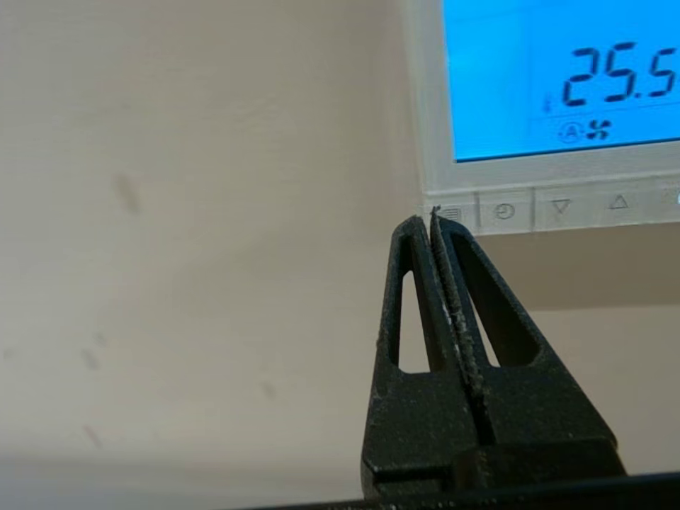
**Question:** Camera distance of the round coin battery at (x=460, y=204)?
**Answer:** not in the image

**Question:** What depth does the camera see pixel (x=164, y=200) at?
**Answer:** 17.1 cm

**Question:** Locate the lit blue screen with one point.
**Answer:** (x=515, y=92)

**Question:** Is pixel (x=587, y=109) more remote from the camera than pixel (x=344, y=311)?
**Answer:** no

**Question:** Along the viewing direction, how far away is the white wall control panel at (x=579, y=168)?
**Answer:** 11.7 cm

